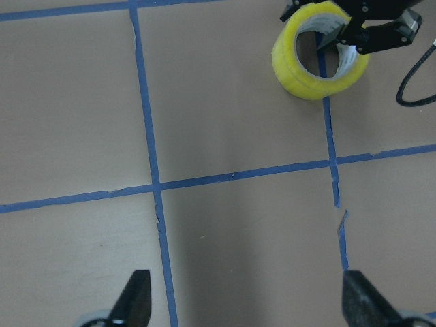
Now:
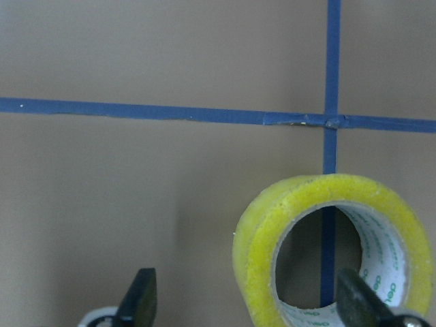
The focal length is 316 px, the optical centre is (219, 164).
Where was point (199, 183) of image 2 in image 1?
[248, 30]
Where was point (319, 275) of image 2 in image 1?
[318, 70]
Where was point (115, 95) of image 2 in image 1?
out of view
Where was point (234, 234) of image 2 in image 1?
[271, 54]
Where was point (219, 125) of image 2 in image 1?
out of view
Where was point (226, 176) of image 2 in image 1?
[262, 25]
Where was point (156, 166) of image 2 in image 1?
[225, 24]
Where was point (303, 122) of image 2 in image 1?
out of view
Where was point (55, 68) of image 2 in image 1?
out of view
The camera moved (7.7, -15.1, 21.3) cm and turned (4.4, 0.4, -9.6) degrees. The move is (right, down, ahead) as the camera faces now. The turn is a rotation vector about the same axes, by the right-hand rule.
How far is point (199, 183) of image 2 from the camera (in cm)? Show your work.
Same point in image 1: (248, 30)
Lens distortion: small
With the camera's turn undone = (248, 30) rotated by (-4.4, -0.4, 9.6) degrees = (264, 64)
Parallax in y = 64 - 183 = -119 px
Pixels from centre = 64 - 164 = -100 px
Depth = (focal length * move down - pixels from centre * move ahead) / parallax = (316 * (-15.1) - (-100) * 21.3) / (-119) = (-4771.6 - (-2130)) / (-119) = -2641.6 / (-119) = 22.2 cm
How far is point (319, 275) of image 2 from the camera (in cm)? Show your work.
Same point in image 1: (318, 70)
Lens distortion: small
With the camera's turn undone = (318, 70) rotated by (-4.4, -0.4, 9.6) degrees = (326, 113)
Parallax in y = 113 - 275 = -162 px
Pixels from centre = 113 - 164 = -51 px
Depth = (focal length * move down - pixels from centre * move ahead) / parallax = (316 * (-15.1) - (-51) * 21.3) / (-162) = (-4771.6 - (-1086.3)) / (-162) = -3685.3 / (-162) = 22.7 cm
